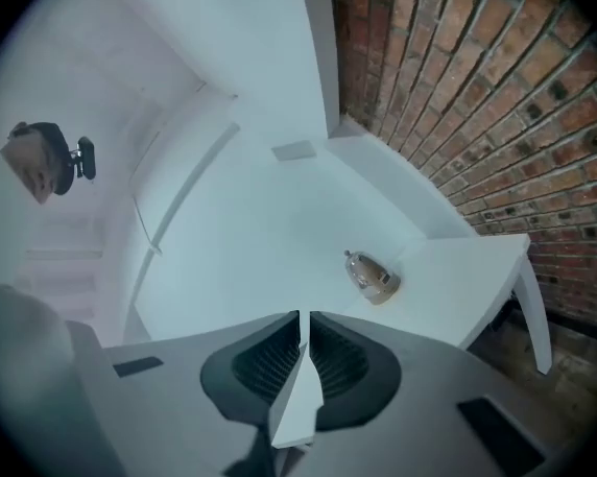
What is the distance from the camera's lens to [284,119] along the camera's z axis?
716 millimetres

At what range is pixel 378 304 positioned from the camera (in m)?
0.538

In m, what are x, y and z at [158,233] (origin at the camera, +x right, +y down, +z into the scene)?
(-1.196, -0.033, 1.092)

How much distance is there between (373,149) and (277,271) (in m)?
0.787

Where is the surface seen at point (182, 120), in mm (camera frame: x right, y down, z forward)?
(-1108, -1097, 1068)

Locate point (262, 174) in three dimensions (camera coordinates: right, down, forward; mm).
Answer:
(-222, -388, 909)

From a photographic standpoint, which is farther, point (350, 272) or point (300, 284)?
point (300, 284)

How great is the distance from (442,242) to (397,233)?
0.918 feet

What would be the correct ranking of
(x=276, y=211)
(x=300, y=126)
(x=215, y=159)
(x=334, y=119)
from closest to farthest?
1. (x=334, y=119)
2. (x=300, y=126)
3. (x=276, y=211)
4. (x=215, y=159)

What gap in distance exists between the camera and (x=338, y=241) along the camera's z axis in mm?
794

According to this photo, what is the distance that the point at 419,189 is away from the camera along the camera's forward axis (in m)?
0.551

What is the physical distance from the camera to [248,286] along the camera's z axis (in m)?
0.920

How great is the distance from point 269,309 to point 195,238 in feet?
2.391

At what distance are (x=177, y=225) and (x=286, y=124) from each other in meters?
1.106

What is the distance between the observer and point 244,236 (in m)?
0.932

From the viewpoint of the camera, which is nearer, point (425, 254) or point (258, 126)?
point (425, 254)

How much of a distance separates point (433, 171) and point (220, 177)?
47.31 inches

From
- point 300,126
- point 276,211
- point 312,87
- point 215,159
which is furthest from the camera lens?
point 215,159

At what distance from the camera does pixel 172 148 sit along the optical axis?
3.522ft

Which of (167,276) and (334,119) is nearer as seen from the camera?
(334,119)

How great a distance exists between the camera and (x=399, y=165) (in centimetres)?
57.2

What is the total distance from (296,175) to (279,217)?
25.9 cm

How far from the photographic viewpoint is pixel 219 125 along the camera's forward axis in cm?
94.0
